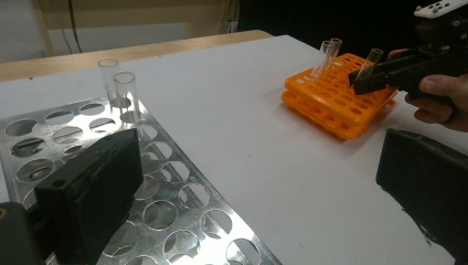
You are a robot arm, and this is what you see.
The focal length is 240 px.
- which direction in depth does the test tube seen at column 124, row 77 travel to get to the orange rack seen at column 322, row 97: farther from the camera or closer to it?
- Farther
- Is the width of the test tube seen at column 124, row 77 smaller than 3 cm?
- Yes
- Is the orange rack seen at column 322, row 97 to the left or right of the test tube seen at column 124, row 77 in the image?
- Right
